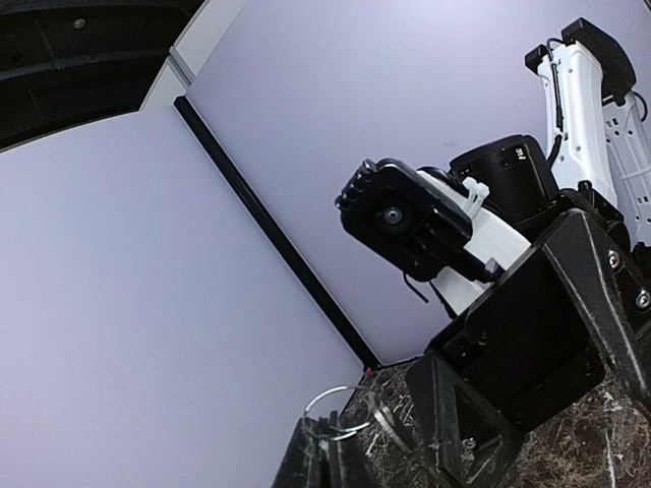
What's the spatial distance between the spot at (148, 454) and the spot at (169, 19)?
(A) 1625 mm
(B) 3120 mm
B
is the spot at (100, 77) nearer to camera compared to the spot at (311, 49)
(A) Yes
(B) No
B
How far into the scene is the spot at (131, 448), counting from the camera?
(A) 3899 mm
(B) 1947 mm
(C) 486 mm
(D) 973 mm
C
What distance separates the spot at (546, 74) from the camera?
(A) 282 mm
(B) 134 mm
A
